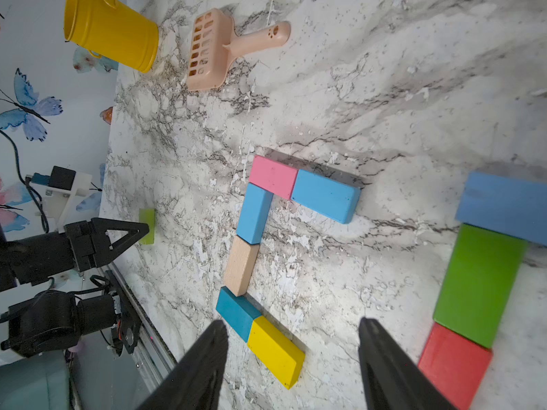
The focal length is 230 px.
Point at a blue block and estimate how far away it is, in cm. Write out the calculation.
Pixel: (539, 219)
Opposite edges: (533, 242), (543, 183)
Apparent size = √((543 − 533)² + (242 − 183)²) = 60 px
Real size ≈ 2.9 cm
Distance from the camera = focal length × real size / apparent size = 230 × 2.9 / 60 = 11.1 cm
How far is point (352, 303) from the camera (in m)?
0.192
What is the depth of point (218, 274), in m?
0.302
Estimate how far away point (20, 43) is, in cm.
48.3
